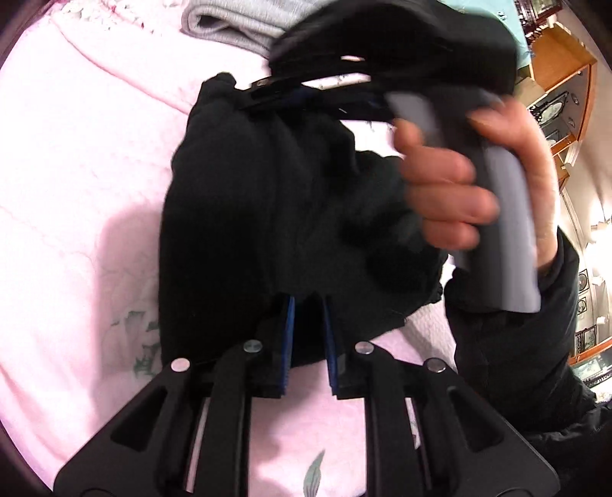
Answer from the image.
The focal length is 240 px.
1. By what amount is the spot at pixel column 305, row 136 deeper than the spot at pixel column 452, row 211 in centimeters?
8.6 centimeters more distance.
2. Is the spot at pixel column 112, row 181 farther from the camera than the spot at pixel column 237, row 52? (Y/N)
N.
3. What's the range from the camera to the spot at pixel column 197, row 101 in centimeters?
The depth is 14.2 centimeters.
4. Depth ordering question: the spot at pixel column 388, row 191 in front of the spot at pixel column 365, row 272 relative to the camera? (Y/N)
N.
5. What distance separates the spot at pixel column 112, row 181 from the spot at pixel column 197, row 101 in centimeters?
Looks like 8.9 centimeters.
